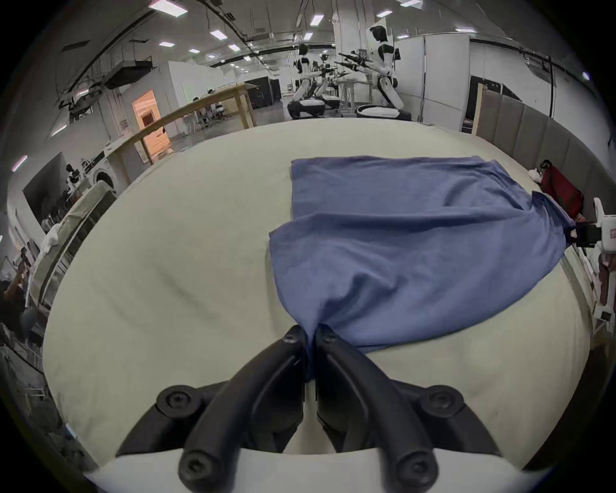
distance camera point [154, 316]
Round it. 15 cm
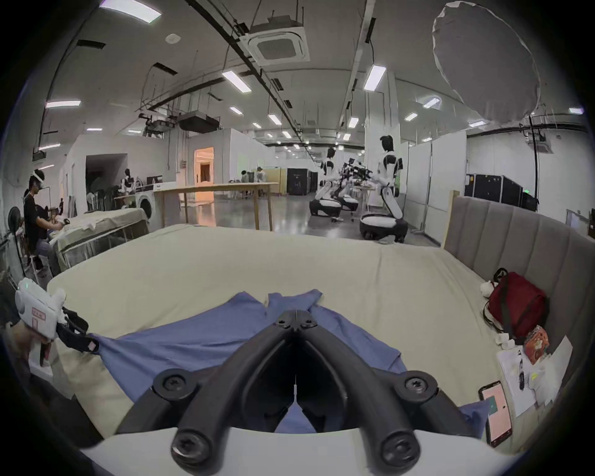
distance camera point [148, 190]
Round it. 202 cm
